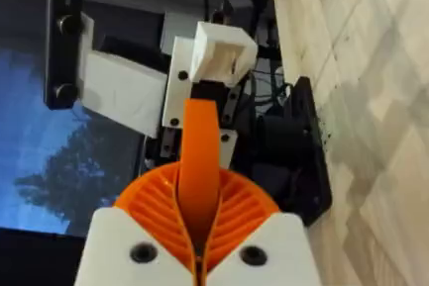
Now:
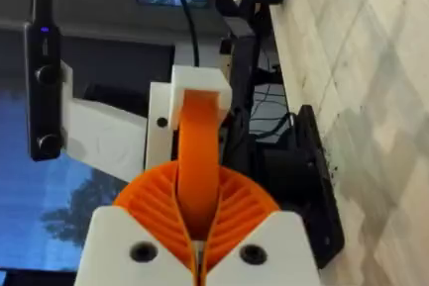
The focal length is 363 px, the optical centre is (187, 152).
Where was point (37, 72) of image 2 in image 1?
[59, 22]
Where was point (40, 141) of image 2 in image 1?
[57, 89]
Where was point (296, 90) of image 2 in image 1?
[295, 62]
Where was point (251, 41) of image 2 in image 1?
[249, 13]
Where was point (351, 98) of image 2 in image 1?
[350, 71]
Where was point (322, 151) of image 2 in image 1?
[317, 121]
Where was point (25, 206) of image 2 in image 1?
[1, 165]
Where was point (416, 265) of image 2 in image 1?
[399, 218]
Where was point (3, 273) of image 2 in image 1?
out of view
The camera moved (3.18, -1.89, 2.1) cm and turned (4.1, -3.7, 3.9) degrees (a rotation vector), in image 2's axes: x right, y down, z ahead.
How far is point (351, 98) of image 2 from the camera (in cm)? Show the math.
Same point in image 1: (350, 71)
Lens distortion: small
With the camera's turn undone = (350, 71) rotated by (-4.1, 3.7, -3.9) degrees = (371, 84)
Disparity in x = 371 - 351 = 20 px
Pixels from centre = 371 - 187 = 184 px
Depth = (focal length * move right - pixels from centre * move ahead) / disparity = (363 * 3.18 - 184 * 2.1) / 20 = (1154.34 - 386.4) / 20 = 767.94 / 20 = 38.4 cm
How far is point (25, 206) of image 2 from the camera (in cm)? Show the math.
Same point in image 1: (1, 165)
Lens distortion: small
With the camera's turn undone = (1, 165) rotated by (-4.1, 3.7, -3.9) degrees = (31, 202)
Disparity in x = 31 - 25 = 6 px, too small to triangulate
Estimated depth: about 221.4 cm
